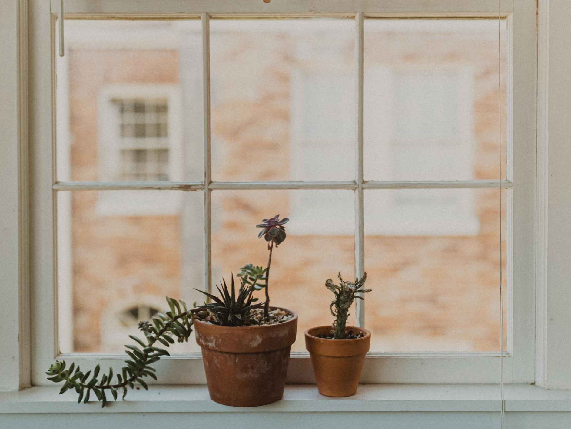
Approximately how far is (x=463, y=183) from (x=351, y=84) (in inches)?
148

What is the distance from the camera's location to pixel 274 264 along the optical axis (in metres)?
4.13

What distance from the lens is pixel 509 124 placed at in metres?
1.18

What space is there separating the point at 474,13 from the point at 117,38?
4033mm

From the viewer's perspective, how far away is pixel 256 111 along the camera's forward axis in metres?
4.47

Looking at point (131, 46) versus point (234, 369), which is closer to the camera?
point (234, 369)

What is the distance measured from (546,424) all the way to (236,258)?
327cm

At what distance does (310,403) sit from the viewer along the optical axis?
1074mm

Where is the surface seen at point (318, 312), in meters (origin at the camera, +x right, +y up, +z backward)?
(0.28, -0.83, -4.03)

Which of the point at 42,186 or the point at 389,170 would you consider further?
the point at 389,170

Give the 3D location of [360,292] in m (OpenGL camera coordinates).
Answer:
(0.17, -0.18, -1.09)

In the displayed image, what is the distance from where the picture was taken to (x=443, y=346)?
413 cm

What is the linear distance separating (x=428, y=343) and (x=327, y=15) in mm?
3671

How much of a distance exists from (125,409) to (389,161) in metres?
3.96

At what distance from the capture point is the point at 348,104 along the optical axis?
4.56 metres

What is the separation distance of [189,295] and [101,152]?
1.63 metres

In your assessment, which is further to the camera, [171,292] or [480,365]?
[171,292]

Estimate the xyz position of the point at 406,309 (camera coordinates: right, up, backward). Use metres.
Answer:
(1.11, -0.86, -4.34)

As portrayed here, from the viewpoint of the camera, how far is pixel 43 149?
117 cm

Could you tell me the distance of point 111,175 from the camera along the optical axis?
4638 millimetres

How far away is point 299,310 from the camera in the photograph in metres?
4.05
